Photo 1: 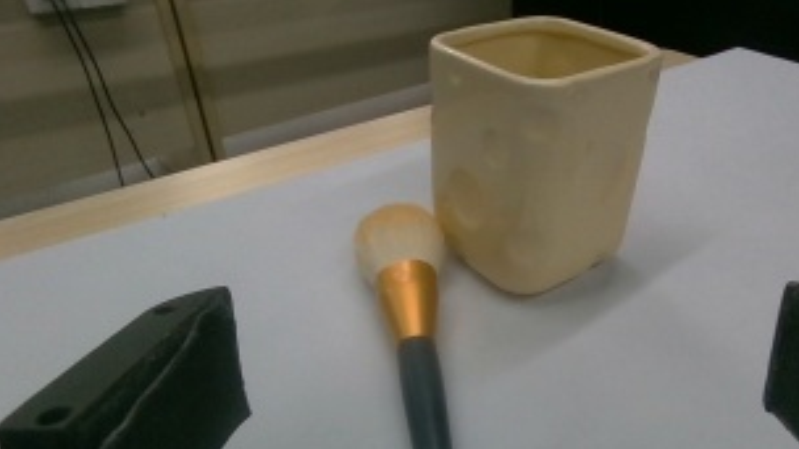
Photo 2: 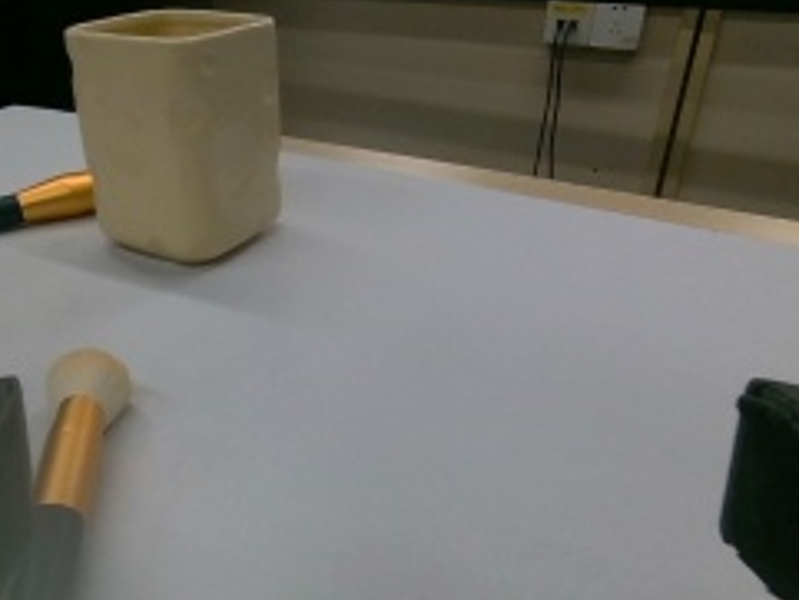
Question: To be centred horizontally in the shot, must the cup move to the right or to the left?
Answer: Right.

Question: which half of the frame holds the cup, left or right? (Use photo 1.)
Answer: Right.

